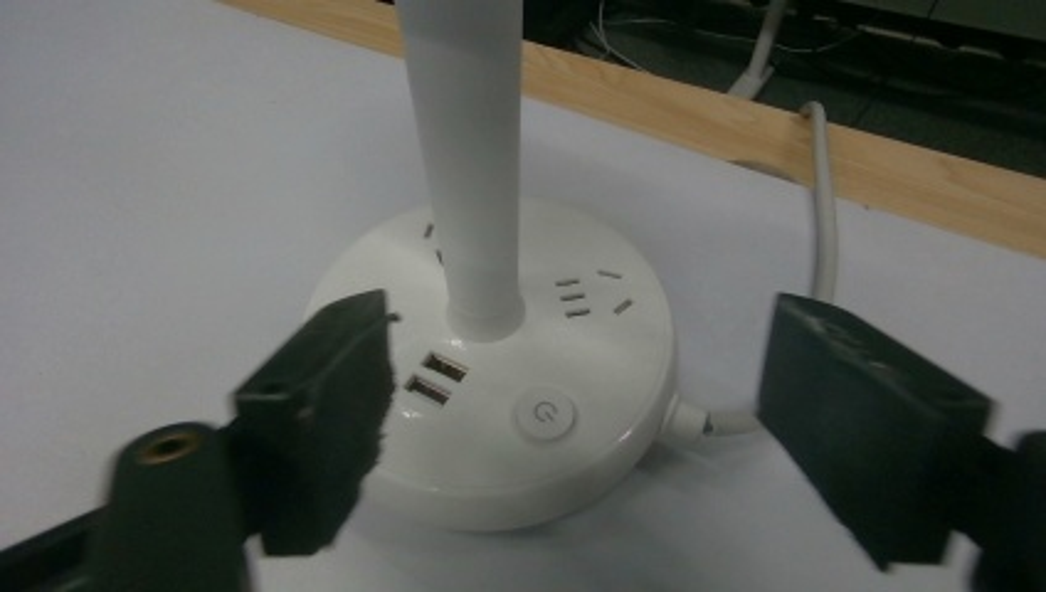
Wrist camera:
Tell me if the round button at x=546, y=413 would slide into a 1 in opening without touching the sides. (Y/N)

Y

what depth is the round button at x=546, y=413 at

Approx. 14.4 cm

